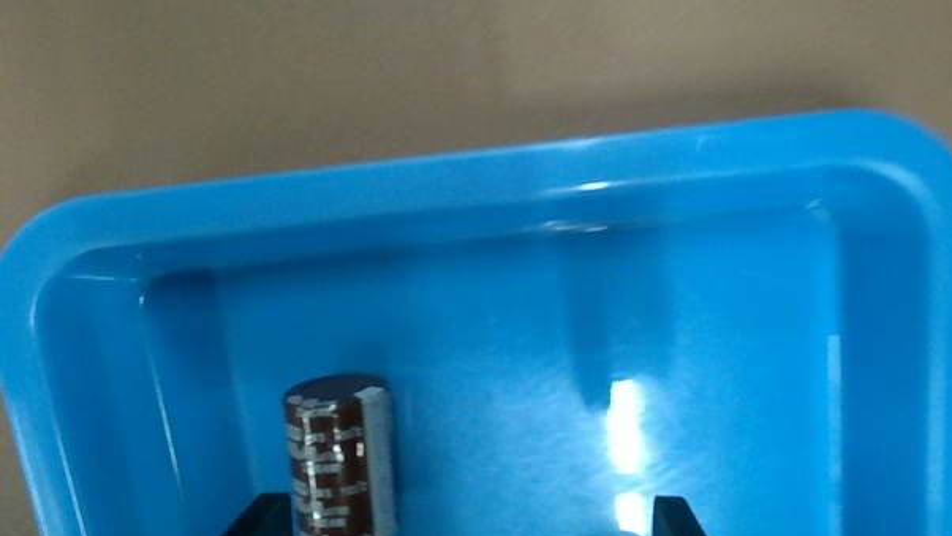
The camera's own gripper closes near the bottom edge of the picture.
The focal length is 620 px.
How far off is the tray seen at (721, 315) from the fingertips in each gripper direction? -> Approximately 7.5cm to the right, 5.4cm up and 3.0cm forward.
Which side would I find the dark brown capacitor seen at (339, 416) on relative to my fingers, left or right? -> Left!
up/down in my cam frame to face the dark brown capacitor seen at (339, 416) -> Up, in its own frame.
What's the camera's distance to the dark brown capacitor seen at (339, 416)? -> That's 16.6cm.
